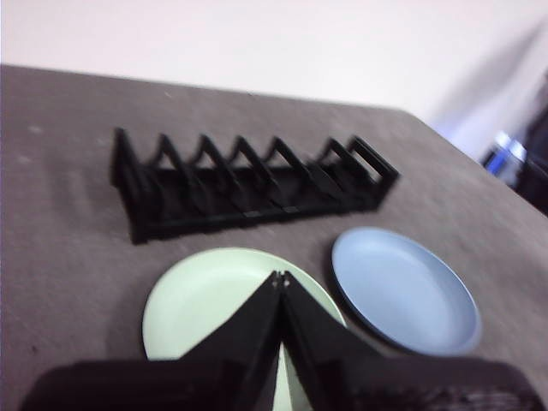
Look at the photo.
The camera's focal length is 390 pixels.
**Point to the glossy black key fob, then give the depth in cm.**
I don't see a glossy black key fob.

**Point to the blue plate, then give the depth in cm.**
column 402, row 288, 52.2 centimeters

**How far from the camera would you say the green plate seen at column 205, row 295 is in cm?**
40.3 centimeters

